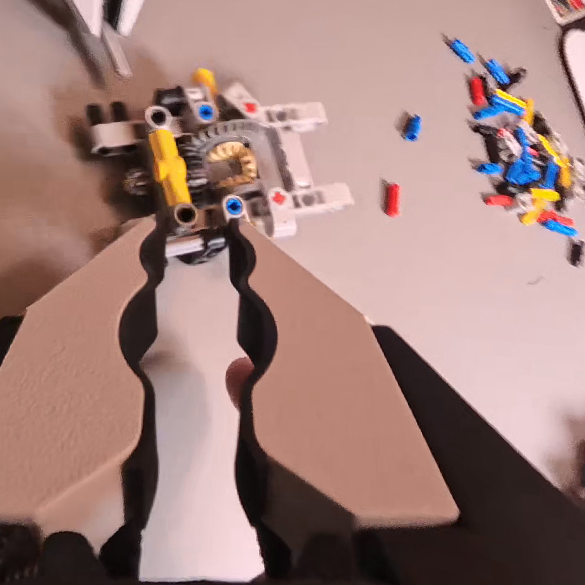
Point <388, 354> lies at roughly 9.3 cm from the camera.
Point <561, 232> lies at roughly 30.8 cm from the camera.
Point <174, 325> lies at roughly 16.2 cm from the camera.
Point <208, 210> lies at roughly 15.6 cm from the camera.
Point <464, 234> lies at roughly 26.2 cm from the camera.
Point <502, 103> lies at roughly 30.2 cm from the camera.
